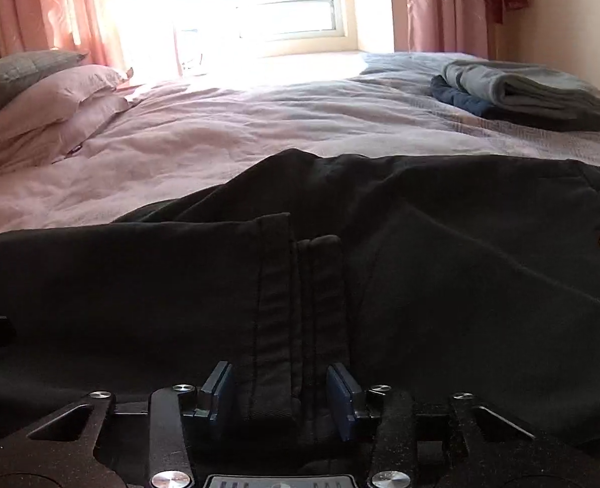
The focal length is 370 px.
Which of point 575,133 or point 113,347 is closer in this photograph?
point 113,347

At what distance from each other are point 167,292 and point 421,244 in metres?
0.141

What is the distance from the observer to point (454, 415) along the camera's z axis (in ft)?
0.253

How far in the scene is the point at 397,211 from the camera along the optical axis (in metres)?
0.226

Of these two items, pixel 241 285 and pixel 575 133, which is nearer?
pixel 241 285

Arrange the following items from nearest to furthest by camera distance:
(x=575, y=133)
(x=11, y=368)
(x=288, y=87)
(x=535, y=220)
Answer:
(x=11, y=368) < (x=535, y=220) < (x=575, y=133) < (x=288, y=87)

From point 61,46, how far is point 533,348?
7.178ft

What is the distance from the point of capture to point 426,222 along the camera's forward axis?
0.215 m

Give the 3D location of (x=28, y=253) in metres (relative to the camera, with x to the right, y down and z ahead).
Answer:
(-0.190, 0.002, 0.212)

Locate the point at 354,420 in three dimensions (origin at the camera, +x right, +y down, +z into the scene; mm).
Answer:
(15, 46, 89)

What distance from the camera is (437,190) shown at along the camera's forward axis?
23.3 centimetres

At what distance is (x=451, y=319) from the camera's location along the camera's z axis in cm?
15.8

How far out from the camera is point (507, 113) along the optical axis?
527 millimetres

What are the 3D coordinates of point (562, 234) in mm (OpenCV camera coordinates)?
(159, -10, 185)

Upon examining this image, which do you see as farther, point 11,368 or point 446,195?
point 446,195

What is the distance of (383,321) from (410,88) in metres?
0.769

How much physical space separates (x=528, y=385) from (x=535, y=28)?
2.407 metres

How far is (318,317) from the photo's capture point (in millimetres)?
172

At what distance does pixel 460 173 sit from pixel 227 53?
8.941 ft

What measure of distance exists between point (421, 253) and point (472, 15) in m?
2.197

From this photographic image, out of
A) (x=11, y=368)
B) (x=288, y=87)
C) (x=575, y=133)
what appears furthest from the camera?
(x=288, y=87)

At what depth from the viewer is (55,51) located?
2.722 ft

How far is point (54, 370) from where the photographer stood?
142mm
